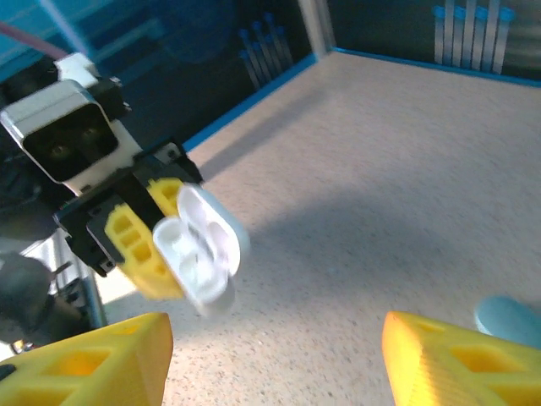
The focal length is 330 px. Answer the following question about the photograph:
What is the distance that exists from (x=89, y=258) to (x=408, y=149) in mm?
448

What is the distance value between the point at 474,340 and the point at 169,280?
0.143 meters

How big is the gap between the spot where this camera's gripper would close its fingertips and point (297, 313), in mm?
306

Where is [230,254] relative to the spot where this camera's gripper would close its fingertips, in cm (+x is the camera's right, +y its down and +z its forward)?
(-2.1, -1.2, 6.1)

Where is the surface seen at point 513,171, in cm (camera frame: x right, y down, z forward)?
(30.3, -4.4, 41.0)

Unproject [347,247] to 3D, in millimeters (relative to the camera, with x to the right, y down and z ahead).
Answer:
(96, 52, 422)

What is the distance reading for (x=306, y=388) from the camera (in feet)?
1.072

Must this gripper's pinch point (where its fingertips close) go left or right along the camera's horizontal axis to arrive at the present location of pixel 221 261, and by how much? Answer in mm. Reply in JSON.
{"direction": "left", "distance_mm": 25}

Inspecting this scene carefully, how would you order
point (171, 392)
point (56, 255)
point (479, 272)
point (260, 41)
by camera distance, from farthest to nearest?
1. point (260, 41)
2. point (56, 255)
3. point (171, 392)
4. point (479, 272)

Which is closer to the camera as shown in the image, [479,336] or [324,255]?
[479,336]

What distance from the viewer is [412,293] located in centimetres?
35.4

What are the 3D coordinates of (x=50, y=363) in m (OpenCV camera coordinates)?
(-0.045, 0.032, 0.066)

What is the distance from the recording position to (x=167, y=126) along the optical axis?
0.747m

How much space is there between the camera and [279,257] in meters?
0.448

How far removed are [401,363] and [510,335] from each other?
268 millimetres

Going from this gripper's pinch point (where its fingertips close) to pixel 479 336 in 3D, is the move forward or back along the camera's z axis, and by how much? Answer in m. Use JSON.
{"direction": "back", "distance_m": 0.020}

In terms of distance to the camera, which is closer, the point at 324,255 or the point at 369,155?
the point at 324,255

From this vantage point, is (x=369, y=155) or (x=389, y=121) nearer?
(x=369, y=155)

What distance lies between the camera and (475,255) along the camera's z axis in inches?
14.06

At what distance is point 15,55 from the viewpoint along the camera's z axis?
0.549 meters

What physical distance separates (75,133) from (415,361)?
0.181 metres

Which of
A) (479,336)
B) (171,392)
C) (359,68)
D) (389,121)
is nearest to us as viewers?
(479,336)

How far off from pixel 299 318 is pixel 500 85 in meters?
0.484

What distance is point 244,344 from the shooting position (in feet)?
1.250

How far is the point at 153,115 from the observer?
71.7cm

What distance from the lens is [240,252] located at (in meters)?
0.148

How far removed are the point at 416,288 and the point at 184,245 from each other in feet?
0.919
